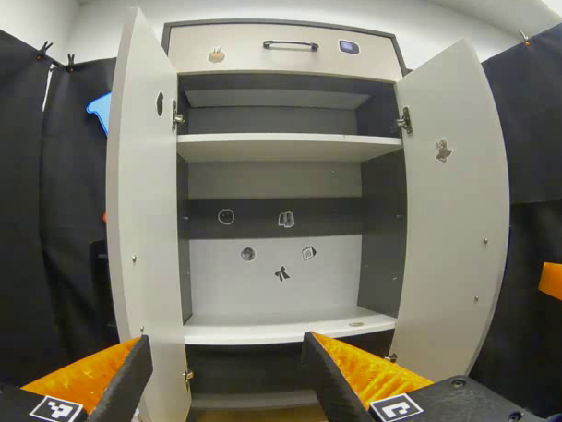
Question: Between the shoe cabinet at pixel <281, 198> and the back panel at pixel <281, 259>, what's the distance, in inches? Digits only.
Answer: 7.4

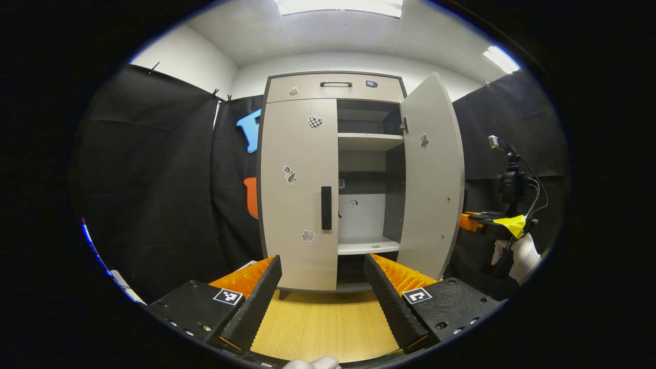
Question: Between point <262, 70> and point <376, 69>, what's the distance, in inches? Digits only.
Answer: 47.2

